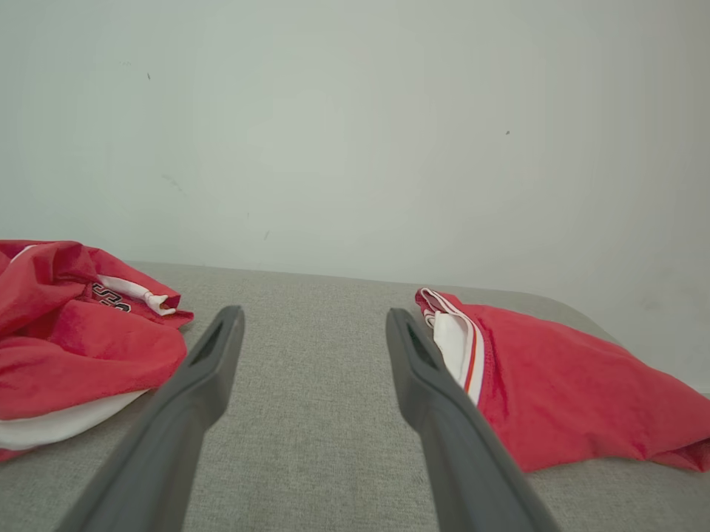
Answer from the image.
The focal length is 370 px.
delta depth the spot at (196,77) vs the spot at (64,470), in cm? 33.0
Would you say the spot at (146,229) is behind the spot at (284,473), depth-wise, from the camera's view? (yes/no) Yes.
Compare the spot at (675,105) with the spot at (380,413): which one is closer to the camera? spot at (380,413)
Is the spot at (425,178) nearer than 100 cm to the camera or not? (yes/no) Yes.
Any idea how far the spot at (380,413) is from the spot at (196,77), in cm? 53.2
